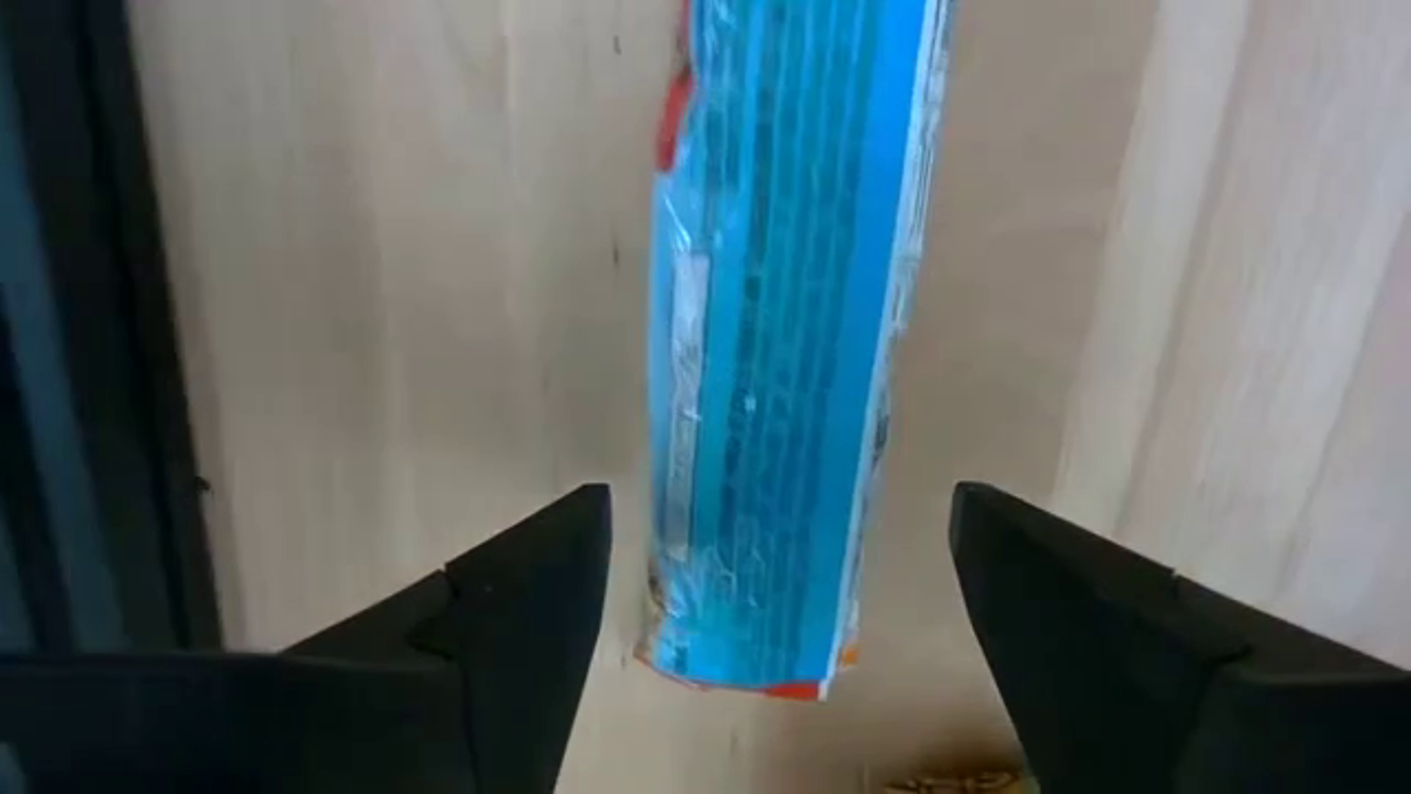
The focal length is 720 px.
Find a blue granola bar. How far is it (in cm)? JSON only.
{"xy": [777, 331], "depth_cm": 9.0}
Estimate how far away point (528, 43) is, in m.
0.10
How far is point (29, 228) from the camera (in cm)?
9.3
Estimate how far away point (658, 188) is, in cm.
9.2
